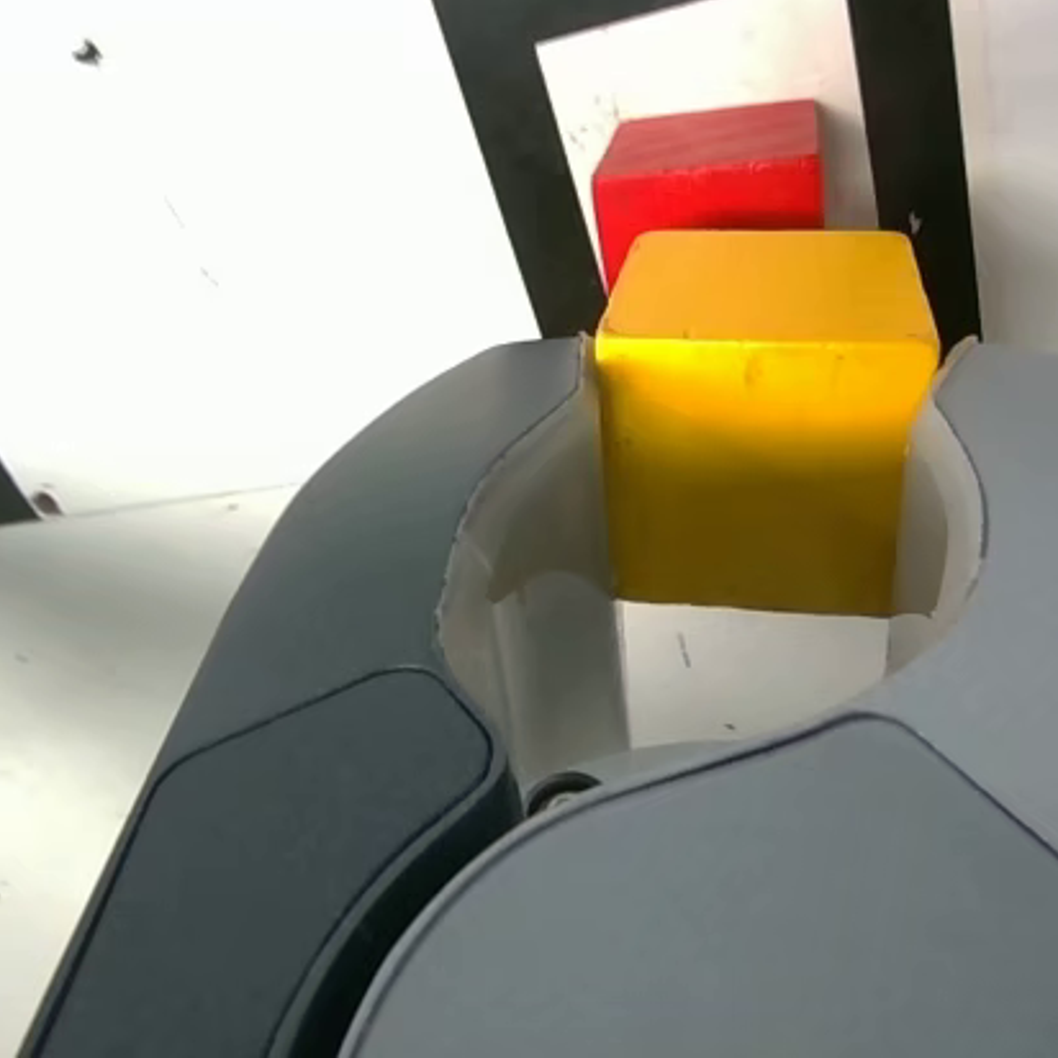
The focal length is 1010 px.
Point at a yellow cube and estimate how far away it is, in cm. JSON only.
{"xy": [766, 358], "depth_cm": 11.1}
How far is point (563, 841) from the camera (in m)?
0.06
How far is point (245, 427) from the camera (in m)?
0.27
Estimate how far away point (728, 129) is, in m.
0.19
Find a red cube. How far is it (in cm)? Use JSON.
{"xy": [738, 170], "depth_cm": 16.9}
